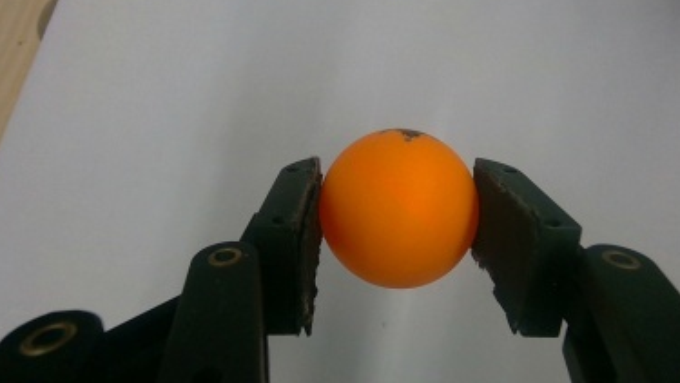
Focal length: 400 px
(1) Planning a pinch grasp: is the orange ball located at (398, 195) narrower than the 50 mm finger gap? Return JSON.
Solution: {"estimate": true}
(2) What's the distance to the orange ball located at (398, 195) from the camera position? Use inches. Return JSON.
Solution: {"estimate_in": 3.0}
